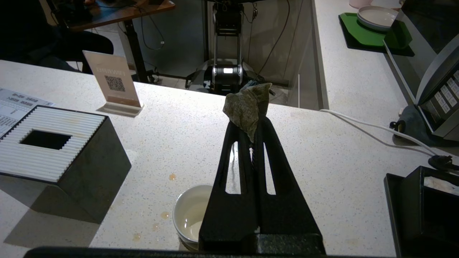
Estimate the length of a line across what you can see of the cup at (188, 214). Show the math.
True size: about 8.3 cm
Opposite edges: (182, 241), (195, 185)
Size in pixels = sqrt((195 - 182)^2 + (241 - 185)^2) = 57 px
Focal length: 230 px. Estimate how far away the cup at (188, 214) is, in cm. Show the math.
Distance from the camera = focal length * true size / size in pixels = 230 * 8.3 / 57 = 33.5 cm
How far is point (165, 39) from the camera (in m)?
1.604
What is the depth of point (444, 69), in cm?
49.3
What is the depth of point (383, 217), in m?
0.426
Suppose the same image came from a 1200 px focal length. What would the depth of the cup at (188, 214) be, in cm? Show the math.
Distance from the camera = focal length * true size / size in pixels = 1200 * 8.3 / 57 = 174.7 cm
